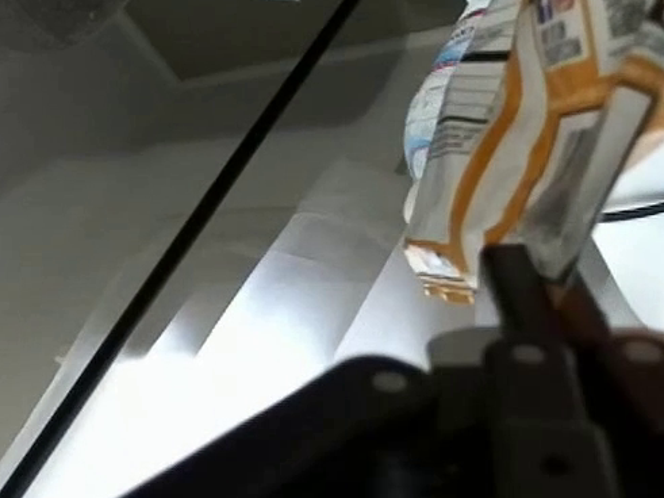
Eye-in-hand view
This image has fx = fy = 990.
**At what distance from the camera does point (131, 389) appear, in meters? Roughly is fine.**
Roughly 1.10 m.

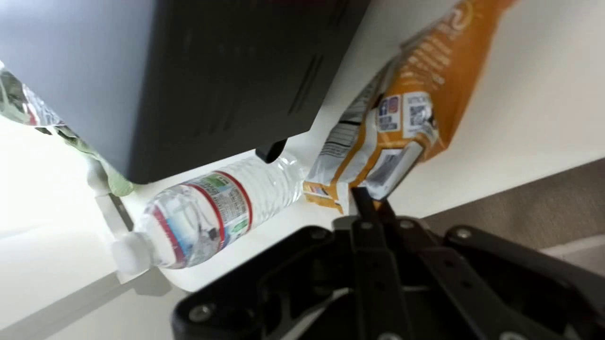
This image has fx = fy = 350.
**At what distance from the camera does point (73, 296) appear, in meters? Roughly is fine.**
Roughly 0.54 m.

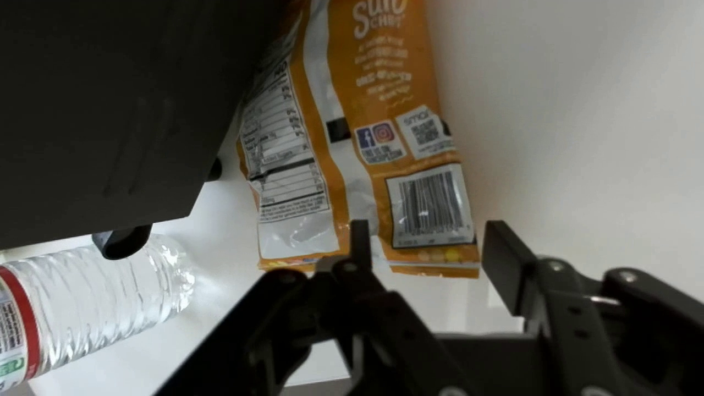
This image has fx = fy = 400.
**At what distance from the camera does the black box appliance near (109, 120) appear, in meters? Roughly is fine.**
Roughly 0.17 m.

